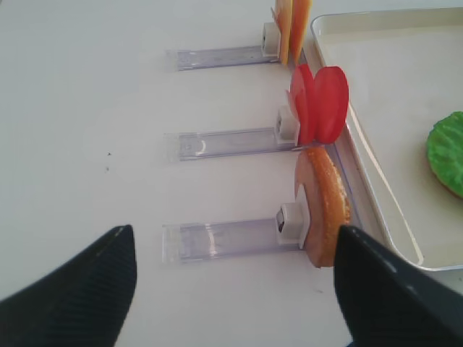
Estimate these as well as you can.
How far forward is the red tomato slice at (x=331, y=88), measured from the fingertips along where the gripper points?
236 millimeters

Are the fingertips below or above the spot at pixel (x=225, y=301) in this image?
above

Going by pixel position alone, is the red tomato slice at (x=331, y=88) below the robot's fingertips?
no

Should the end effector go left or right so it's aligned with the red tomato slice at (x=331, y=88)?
right

